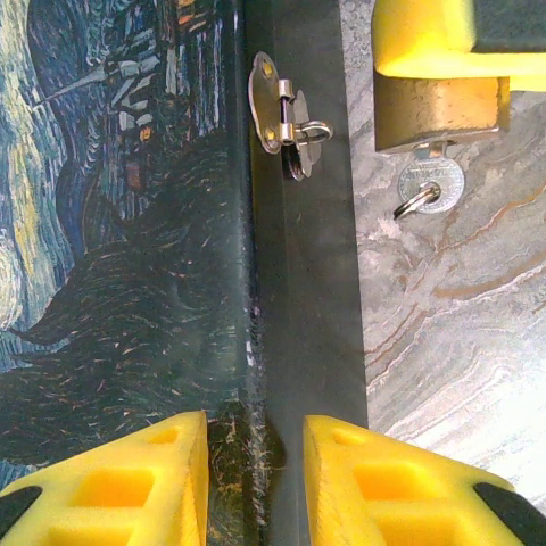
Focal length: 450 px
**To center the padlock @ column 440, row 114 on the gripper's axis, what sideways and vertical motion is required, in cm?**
3.8 centimeters to the right and 6.2 centimeters up

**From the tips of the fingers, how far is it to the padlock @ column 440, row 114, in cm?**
Around 7.8 centimeters

